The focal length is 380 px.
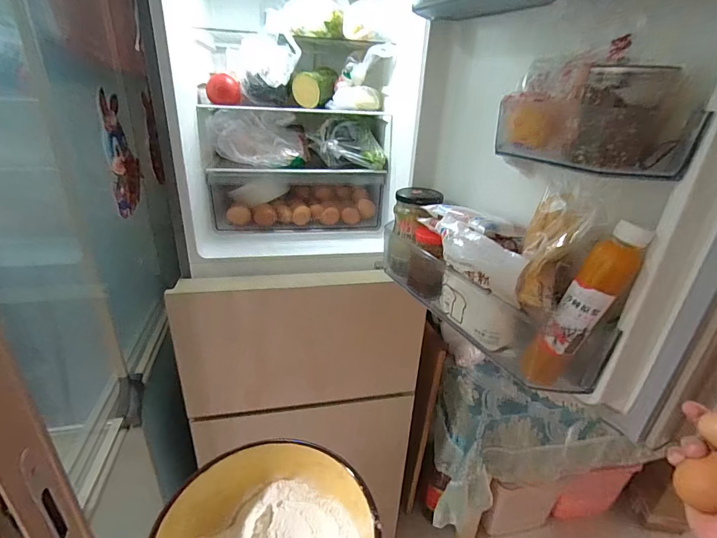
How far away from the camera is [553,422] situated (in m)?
0.994

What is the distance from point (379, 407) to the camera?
112.6 cm

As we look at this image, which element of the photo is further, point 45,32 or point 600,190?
point 45,32

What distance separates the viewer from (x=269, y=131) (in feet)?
3.022

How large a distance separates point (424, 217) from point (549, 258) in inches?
8.69

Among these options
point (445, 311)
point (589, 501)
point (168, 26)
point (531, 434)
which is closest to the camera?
point (445, 311)

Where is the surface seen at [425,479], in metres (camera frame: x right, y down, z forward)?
(0.229, 0.721, 1.299)

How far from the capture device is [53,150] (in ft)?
2.385

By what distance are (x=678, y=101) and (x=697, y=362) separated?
0.269 metres

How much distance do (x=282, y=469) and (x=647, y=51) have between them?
555 mm

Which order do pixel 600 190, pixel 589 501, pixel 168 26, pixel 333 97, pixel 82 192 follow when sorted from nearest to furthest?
pixel 600 190 → pixel 168 26 → pixel 82 192 → pixel 333 97 → pixel 589 501

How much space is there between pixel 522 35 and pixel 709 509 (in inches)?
22.75

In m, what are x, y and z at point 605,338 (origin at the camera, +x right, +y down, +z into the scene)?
(0.284, 0.080, 0.435)

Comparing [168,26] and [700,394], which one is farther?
[168,26]

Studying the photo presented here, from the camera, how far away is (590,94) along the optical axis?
34.9cm

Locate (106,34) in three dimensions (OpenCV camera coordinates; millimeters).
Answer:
(-520, -485, 782)

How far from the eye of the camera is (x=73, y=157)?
2.455 feet

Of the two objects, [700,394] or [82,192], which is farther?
[82,192]

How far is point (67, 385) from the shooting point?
0.558 m

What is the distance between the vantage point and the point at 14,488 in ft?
1.260

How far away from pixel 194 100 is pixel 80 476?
0.689m

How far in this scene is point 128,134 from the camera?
2.768ft

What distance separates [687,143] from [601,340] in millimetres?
220
